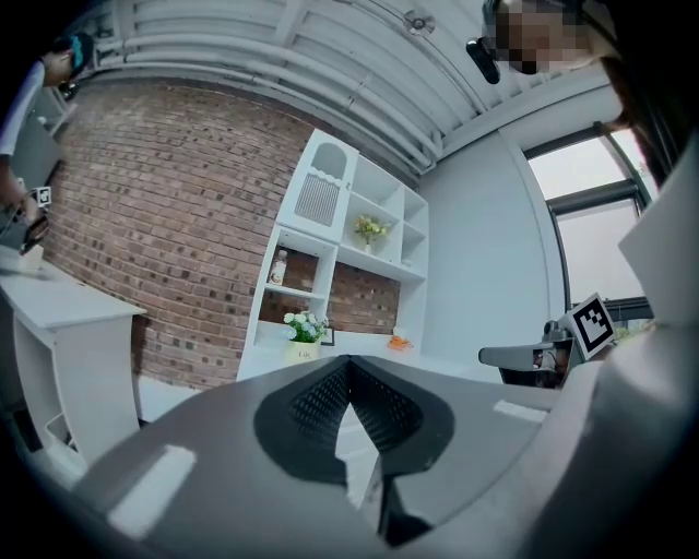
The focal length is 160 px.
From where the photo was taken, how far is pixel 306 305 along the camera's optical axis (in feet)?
3.178

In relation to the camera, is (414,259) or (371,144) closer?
(414,259)

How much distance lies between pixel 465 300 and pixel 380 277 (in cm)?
70.9

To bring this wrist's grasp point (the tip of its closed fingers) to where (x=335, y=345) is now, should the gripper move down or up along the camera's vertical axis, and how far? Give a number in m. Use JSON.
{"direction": "down", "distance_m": 0.346}

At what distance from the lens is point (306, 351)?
1.713ft

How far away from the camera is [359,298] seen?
1176 mm

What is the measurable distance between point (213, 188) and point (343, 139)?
1189mm

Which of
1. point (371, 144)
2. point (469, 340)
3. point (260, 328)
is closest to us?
point (260, 328)

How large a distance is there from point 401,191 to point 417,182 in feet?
3.328

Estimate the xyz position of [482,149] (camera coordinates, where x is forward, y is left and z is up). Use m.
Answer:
(1.178, -1.386, 1.328)

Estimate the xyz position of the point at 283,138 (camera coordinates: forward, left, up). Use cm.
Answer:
(97.4, 48.9, 103.4)

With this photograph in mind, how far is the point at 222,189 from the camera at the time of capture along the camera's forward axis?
763 mm

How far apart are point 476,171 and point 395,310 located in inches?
62.12

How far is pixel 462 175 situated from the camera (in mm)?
1351

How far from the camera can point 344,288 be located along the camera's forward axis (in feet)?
3.668

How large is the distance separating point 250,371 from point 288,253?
2.267 ft

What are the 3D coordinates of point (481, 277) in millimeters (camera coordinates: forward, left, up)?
(1074, -1015, -13)

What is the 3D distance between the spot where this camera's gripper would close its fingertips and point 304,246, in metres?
0.763

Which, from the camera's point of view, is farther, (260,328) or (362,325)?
(362,325)

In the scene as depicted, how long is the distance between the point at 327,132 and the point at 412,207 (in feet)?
3.331

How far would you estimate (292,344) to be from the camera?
1.685 feet

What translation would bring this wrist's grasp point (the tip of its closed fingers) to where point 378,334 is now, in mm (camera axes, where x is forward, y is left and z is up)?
(1009, -200, -360)

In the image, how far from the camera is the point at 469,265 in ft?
3.852

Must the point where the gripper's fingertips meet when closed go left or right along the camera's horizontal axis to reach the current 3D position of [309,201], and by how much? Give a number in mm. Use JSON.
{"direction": "left", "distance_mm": 186}

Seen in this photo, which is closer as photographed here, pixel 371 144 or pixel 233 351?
pixel 233 351

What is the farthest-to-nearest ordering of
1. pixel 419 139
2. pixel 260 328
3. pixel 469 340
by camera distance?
pixel 419 139 → pixel 469 340 → pixel 260 328

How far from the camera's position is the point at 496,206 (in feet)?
3.436
